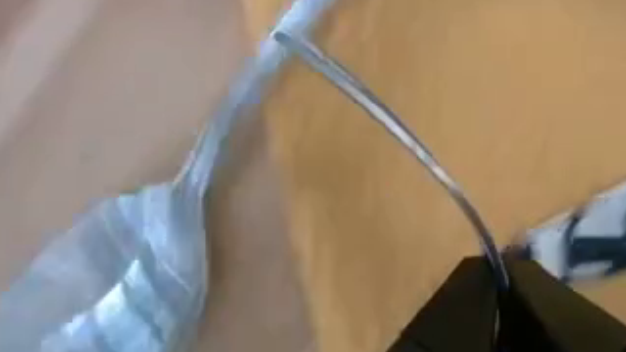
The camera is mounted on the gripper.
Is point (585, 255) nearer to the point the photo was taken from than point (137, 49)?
yes
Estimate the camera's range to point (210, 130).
Depth: 15.0 cm.
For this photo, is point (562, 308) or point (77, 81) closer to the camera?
Going with point (562, 308).
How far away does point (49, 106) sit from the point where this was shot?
Close to 15.7 cm.
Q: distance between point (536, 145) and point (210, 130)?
It comes to 7.4 cm.
